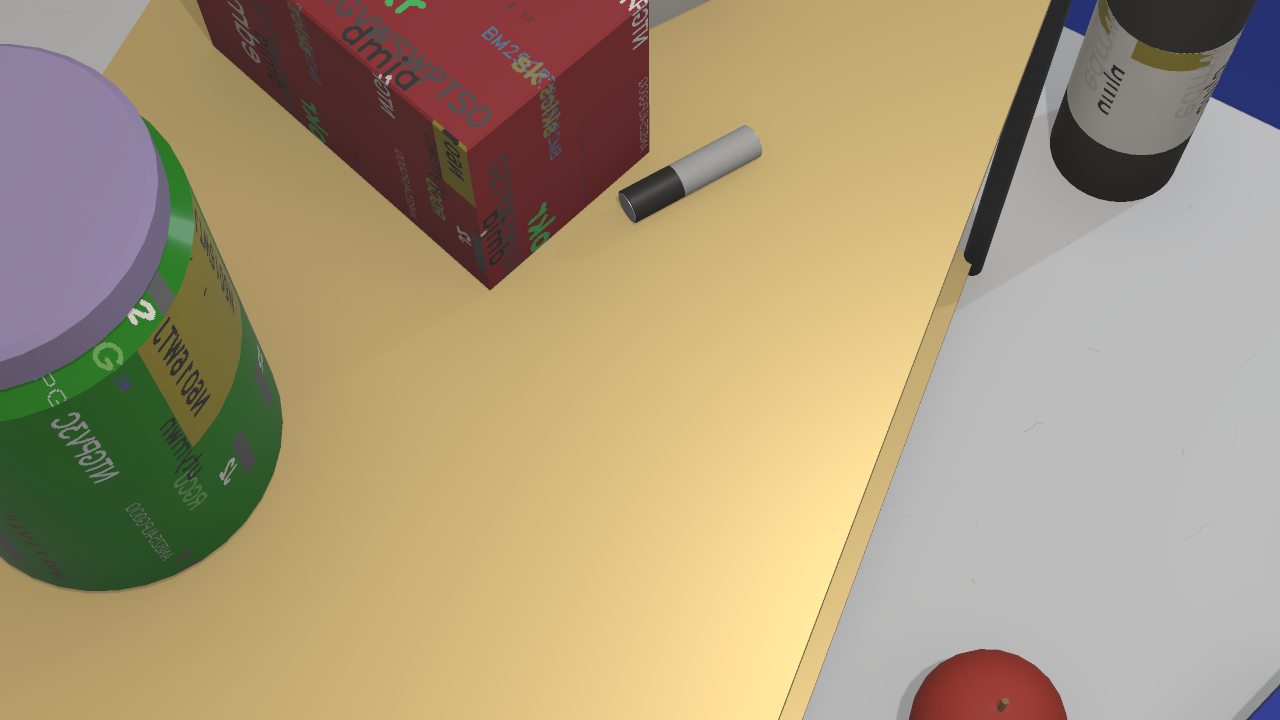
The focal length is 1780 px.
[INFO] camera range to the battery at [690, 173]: 51.8 centimeters
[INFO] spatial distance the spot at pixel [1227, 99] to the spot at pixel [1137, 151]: 100.9 centimeters
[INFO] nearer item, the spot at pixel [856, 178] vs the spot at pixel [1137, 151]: the spot at pixel [856, 178]
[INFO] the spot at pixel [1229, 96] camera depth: 172.6 centimeters
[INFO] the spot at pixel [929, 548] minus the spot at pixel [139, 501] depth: 32.7 centimeters
